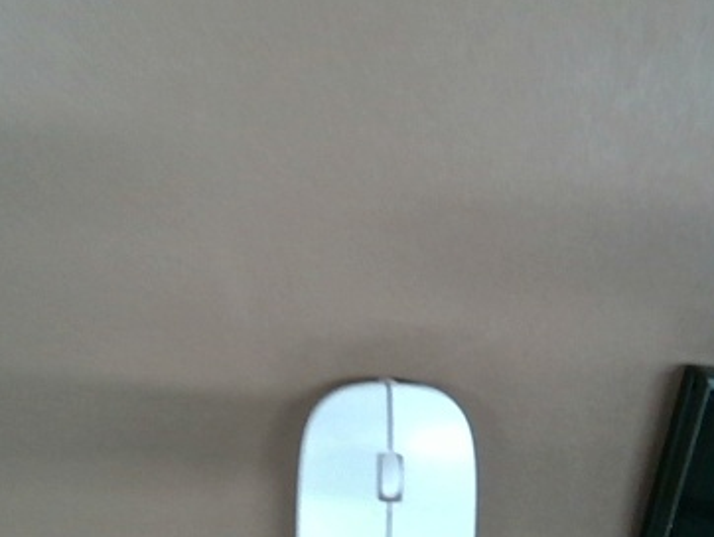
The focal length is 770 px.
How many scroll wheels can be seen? There is one scroll wheel in view.
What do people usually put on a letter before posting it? A postage stamp.
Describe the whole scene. A white computer mouse sits at the bottom of the view on a plain brownish-grey surface, partly cut off by the edge. The corner of a dark, shiny-edged object shows at the lower right. The rest of the surface is empty, with some soft shadows.
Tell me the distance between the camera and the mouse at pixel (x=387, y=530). It's about 23.7cm away.
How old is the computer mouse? Can't tell from the photo.
